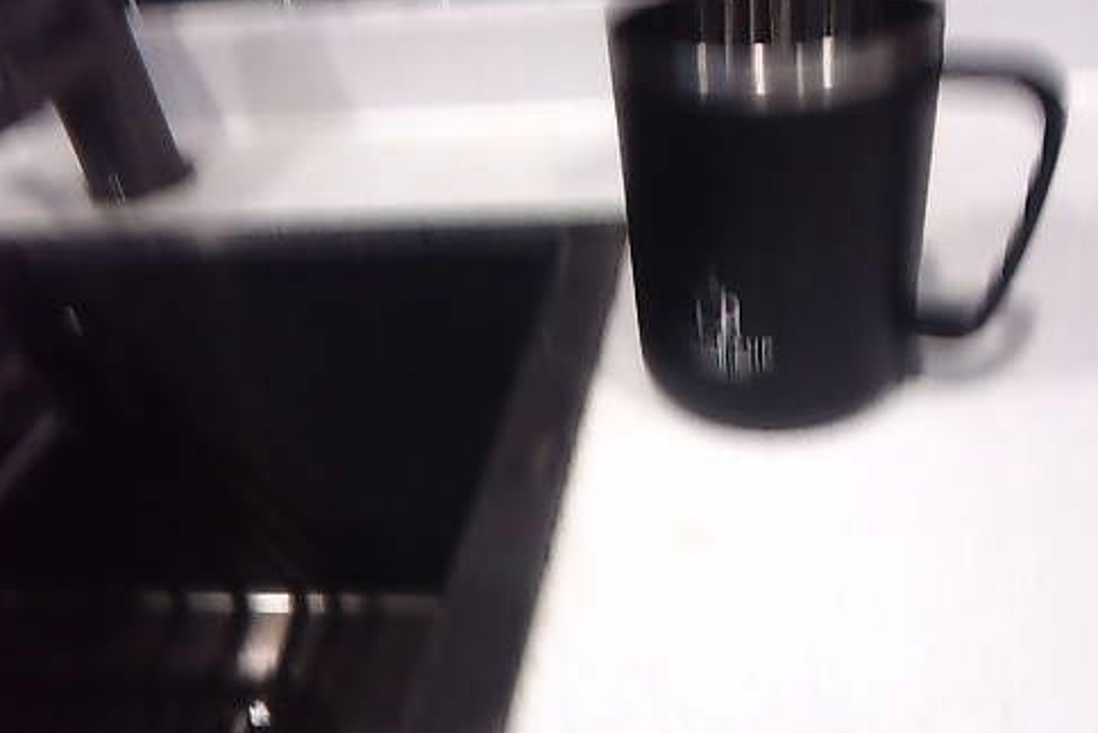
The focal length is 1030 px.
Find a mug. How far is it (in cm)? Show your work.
Location: (781, 205)
Opposite edges: (624, 192), (1049, 192)
Span in pixels = 1049 - 624 = 425 px
Physical span ≈ 11.0 cm
Depth = focal length × physical span / span in pixels = 1030 × 11.0 / 425 = 26.7 cm
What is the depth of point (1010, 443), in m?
0.291
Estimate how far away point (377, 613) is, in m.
0.533
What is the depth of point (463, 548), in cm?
27.4
